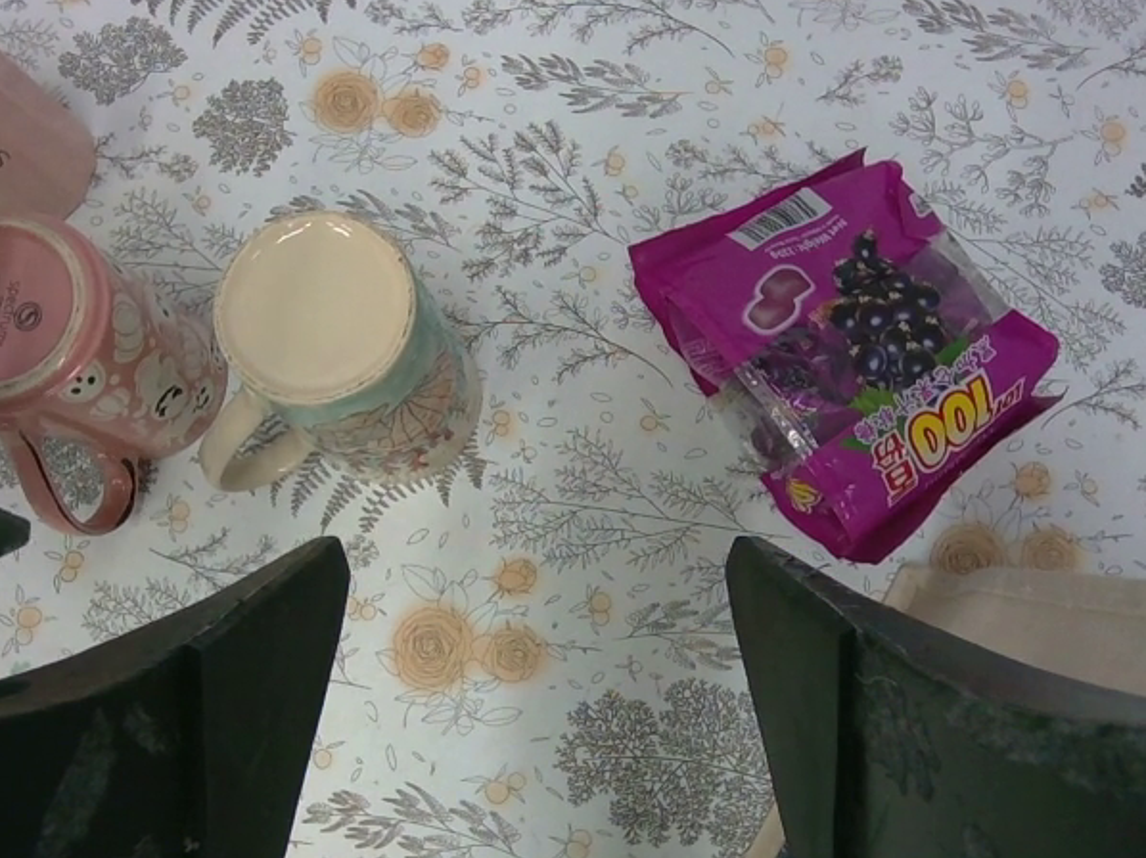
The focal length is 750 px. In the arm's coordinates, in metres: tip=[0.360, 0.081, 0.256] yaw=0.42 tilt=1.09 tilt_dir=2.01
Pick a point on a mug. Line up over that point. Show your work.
Mug: at (45, 343)
Where the gripper would land: (554, 603)
Offset right in the image ≈ -0.198 m
Offset up in the image ≈ 0.097 m
Image right, in the arm's axes = (cos(yaw), sin(yaw)) = (cos(0.42), sin(0.42)) = (0.913, 0.408)
Image up, in the arm's axes = (-sin(yaw), cos(yaw)) = (-0.408, 0.913)
Move = offset right × image right + offset up × image up = -0.198 × (0.913, 0.408) + 0.097 × (-0.408, 0.913) = (-0.220, 0.008) m
New position = tip + move = (0.360, 0.081) + (-0.220, 0.008) = (0.140, 0.089) m
Distance to move = √((-0.220)² + 0.008²) = 0.220 m
Lined up to begin with (within 0.02 m)? 0.220 ≥ 0.02, so no
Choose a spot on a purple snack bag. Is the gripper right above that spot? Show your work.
Purple snack bag: at (867, 357)
Where the gripper would land: (554, 603)
Offset right in the image ≈ 0.138 m
Offset up in the image ≈ 0.101 m
Image right, in the arm's axes = (cos(yaw), sin(yaw)) = (cos(0.42), sin(0.42)) = (0.913, 0.408)
Image up, in the arm's axes = (-sin(yaw), cos(yaw)) = (-0.408, 0.913)
Move = offset right × image right + offset up × image up = 0.138 × (0.913, 0.408) + 0.101 × (-0.408, 0.913) = (0.085, 0.149) m
New position = tip + move = (0.360, 0.081) + (0.085, 0.149) = (0.445, 0.230) m
Distance to move = √(0.085² + 0.149²) = 0.172 m
Lined up (within 0.02 m)? 0.172 ≥ 0.02, so no
